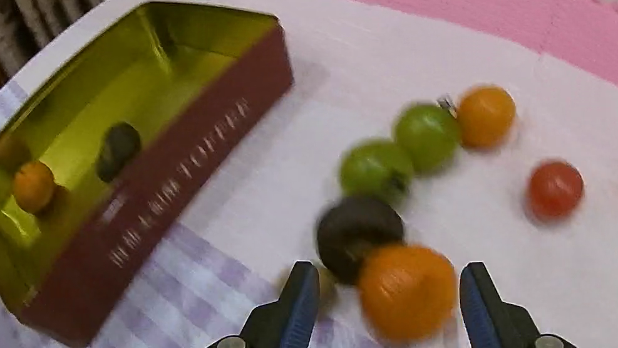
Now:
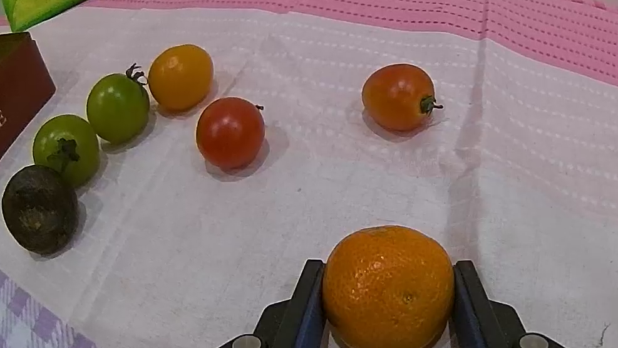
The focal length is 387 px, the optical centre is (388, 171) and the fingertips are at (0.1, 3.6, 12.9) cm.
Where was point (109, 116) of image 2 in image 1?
[425, 147]
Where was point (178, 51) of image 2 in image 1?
[489, 92]
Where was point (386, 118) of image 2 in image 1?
out of view
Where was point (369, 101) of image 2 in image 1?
out of view
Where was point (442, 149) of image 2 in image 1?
out of view
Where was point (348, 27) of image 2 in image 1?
[597, 81]
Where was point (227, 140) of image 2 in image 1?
[561, 200]
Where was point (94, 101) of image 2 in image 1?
[407, 127]
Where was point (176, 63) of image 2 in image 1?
[487, 104]
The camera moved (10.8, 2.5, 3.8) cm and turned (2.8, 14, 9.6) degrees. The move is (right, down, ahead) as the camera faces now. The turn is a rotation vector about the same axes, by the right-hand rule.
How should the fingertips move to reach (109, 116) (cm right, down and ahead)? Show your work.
In image 1: (425, 147)
Lens distortion: too large to triangulate
Estimated depth ≈ 15.1 cm
Right of the camera ≈ -13.6 cm
Down from the camera ≈ -2.7 cm
Offset = (right, down, depth) − fingertips = (-13.6, -2.7, 15.1) − (0.1, 3.6, 12.9) = (-13.7, -6.3, 2.2) cm
Would closing now pinch that exact spot? no
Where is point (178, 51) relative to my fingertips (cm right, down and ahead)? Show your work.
In image 1: (489, 92)
Lens distortion: too large to triangulate
Estimated depth ≈ 17.4 cm
Right of the camera ≈ -11.0 cm
Down from the camera ≈ -6.3 cm
Offset = (right, down, depth) − fingertips = (-11.0, -6.3, 17.4) − (0.1, 3.6, 12.9) = (-11.1, -9.9, 4.5) cm
Would closing now pinch that exact spot? no
